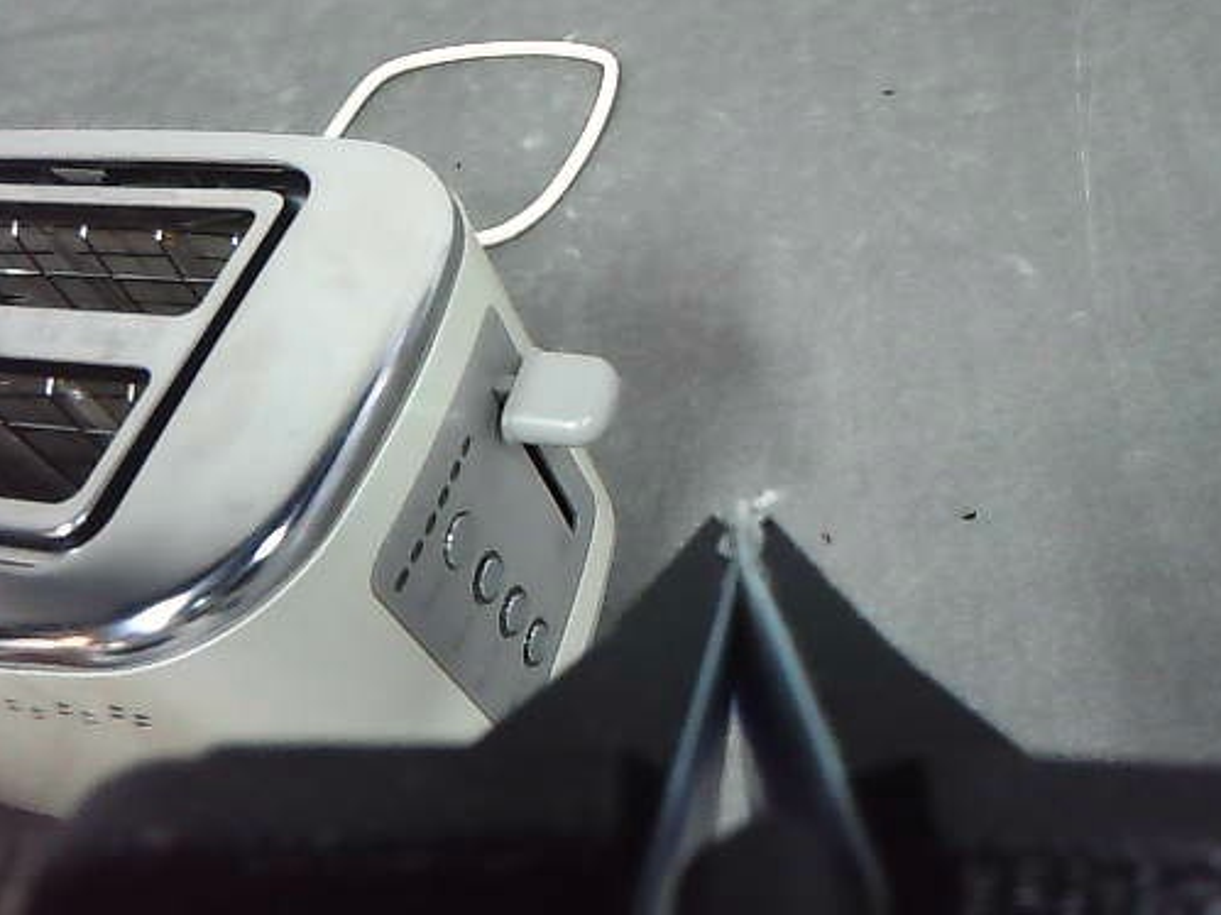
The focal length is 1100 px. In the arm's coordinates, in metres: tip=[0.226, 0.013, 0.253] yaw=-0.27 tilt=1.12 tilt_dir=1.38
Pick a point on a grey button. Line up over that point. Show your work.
Grey button: at (539, 627)
Spot straight below the gripper: below the image
Gap right in the image ≈ -0.093 m
Gap up in the image ≈ 0.084 m
Image right, in the arm's axes = (cos(yaw), sin(yaw)) = (cos(-0.27), sin(-0.27)) = (0.964, -0.267)
Image up, in the arm's axes = (-sin(yaw), cos(yaw)) = (0.267, 0.964)
Move = gap right × image right + gap up × image up = -0.093 × (0.964, -0.267) + 0.084 × (0.267, 0.964) = (-0.067, 0.106) m
Goal = tip + move = (0.226, 0.013) + (-0.067, 0.106) = (0.159, 0.119) m
Length of the move = √((-0.067)² + 0.106²) = 0.125 m
Lined up before moving (within 0.02 m)? 0.125 ≥ 0.02, so no
